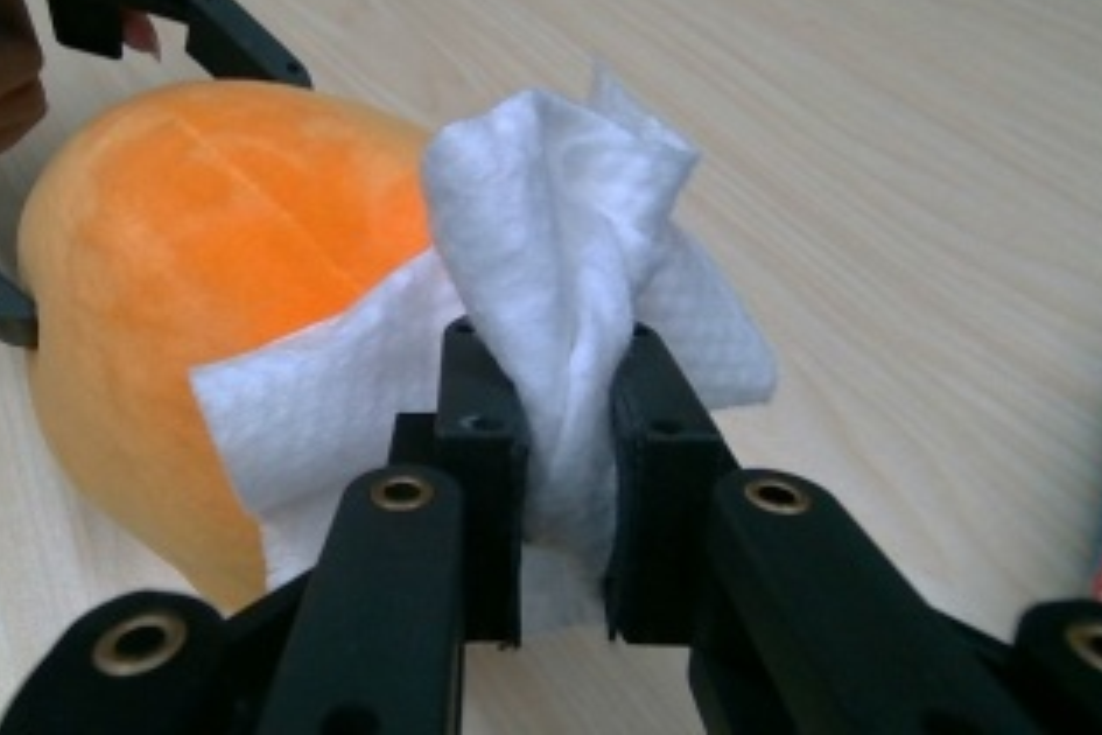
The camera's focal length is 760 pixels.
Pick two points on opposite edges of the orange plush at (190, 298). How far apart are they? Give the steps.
Actual size ≈ 9.0 cm
Endpoints: (95, 498), (292, 88)
Size in the image = √((292 - 95)² + (498 - 88)²) = 455 px
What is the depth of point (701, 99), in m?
0.32
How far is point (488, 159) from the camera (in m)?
0.09
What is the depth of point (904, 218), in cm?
27.6
